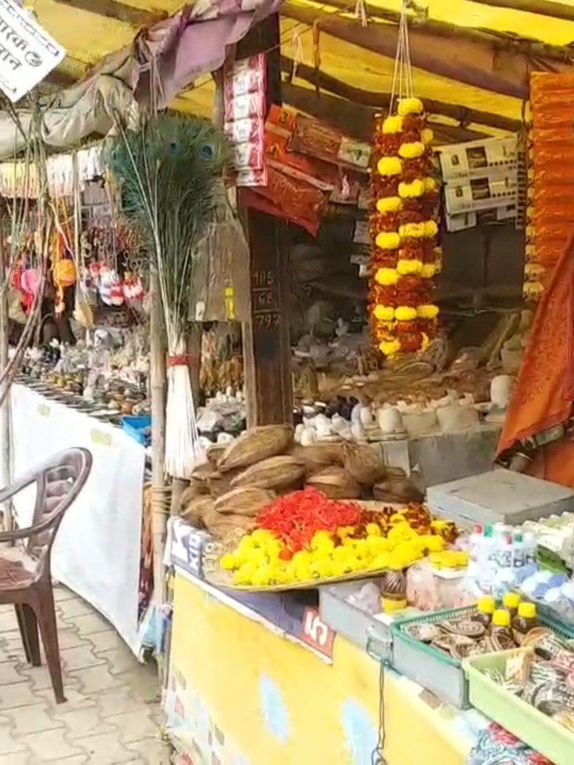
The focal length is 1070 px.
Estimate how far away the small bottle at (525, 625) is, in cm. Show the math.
Opposite edges: (531, 602), (518, 645)
True size ≈ 8.3 cm
Size in pixels = √((531 - 518)² + (645 - 602)²) = 45 px
Distance = focal length × true size / size in pixels = 1070 × 8.3 / 45 = 197.4 cm
